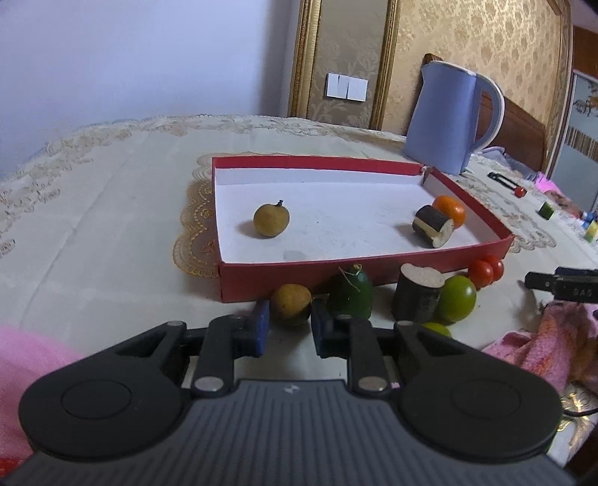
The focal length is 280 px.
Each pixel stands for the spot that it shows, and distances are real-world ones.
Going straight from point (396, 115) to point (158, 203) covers 1.110 m.
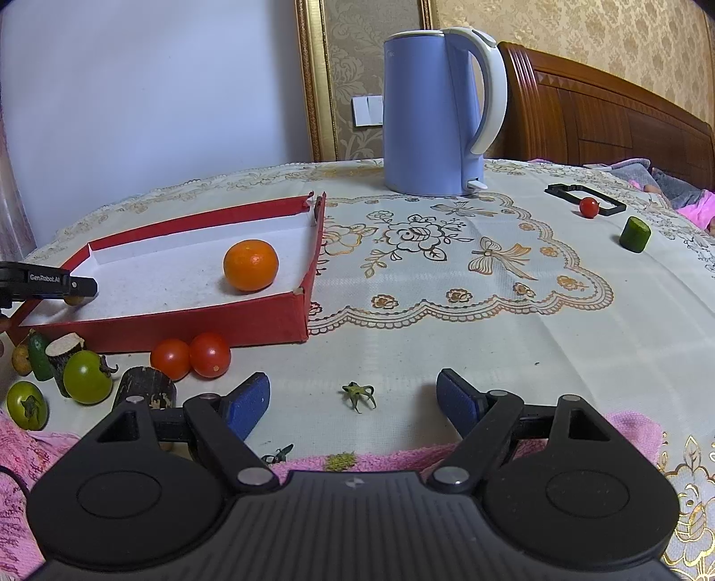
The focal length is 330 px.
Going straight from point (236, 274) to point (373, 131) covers 0.796 m.
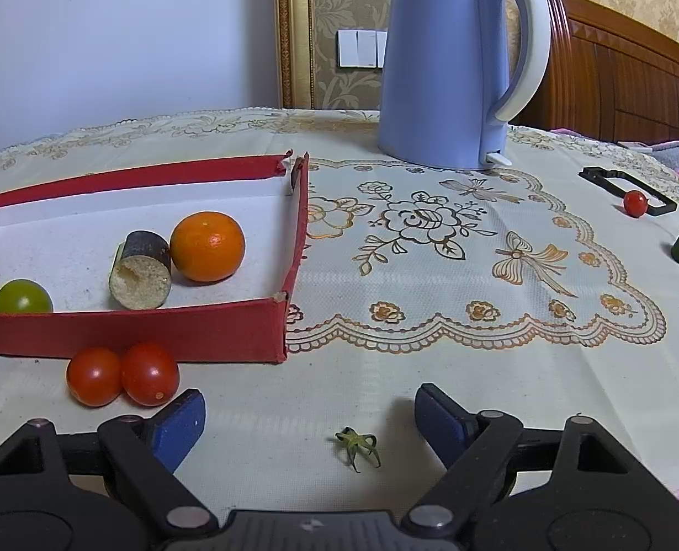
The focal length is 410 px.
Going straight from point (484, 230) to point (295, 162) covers 0.151 m.
